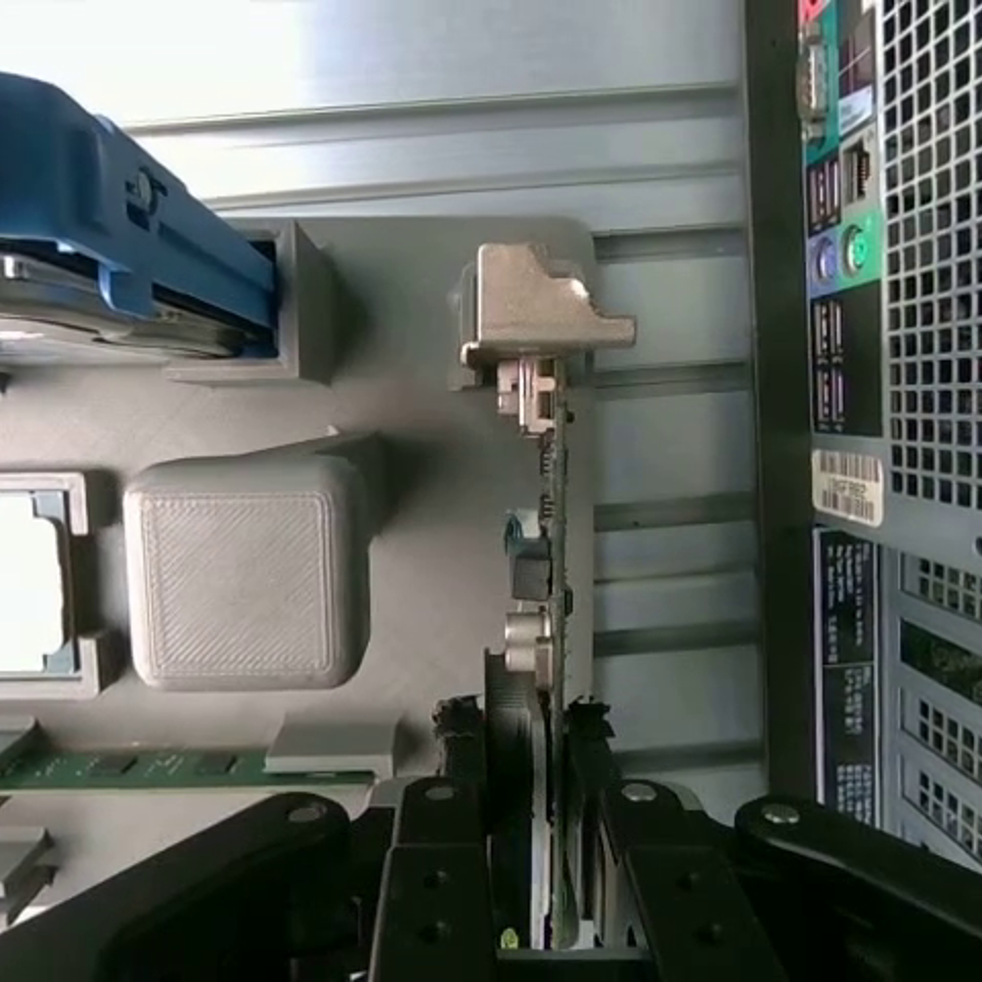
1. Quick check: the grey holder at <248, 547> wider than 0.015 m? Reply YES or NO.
YES
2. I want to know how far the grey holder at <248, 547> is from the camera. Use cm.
9.9
